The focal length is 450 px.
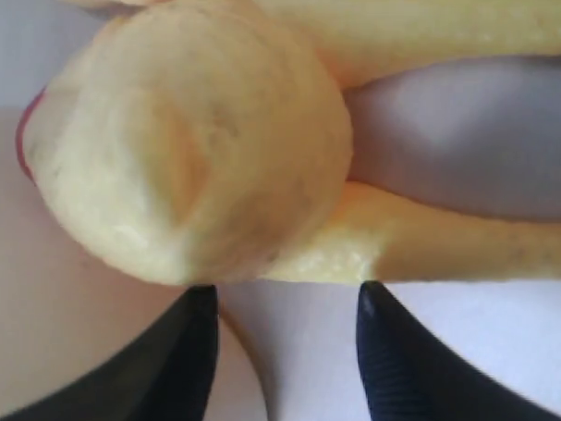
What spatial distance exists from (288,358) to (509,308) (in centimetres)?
8.6

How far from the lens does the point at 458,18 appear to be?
0.109 meters

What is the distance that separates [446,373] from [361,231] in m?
0.055

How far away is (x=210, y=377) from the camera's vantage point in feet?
0.368

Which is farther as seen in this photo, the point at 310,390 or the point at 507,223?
the point at 310,390

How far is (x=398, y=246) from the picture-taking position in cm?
12.6

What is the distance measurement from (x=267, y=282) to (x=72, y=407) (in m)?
0.116

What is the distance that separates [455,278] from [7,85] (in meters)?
0.264

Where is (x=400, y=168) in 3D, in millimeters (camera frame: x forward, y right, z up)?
(134, 36, 12)

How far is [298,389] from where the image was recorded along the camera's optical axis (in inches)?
7.21

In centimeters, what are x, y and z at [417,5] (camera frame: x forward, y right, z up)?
(11.1, 3.4, 5.1)

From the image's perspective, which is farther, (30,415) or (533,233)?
(533,233)

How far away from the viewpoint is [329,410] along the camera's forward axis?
0.176 metres

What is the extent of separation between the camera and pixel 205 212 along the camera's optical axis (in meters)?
0.104

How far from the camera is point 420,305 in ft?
0.471

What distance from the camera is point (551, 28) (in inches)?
3.98

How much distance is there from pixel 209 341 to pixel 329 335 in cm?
6.9

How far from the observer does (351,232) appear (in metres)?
0.128

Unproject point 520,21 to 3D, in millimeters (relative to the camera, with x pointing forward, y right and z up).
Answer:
(104, 55, 43)

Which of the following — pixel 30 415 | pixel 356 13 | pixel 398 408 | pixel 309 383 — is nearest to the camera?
pixel 30 415

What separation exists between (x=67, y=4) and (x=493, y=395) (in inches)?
9.03

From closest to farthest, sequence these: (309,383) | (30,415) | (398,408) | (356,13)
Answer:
(30,415), (398,408), (356,13), (309,383)

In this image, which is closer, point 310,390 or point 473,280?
point 473,280
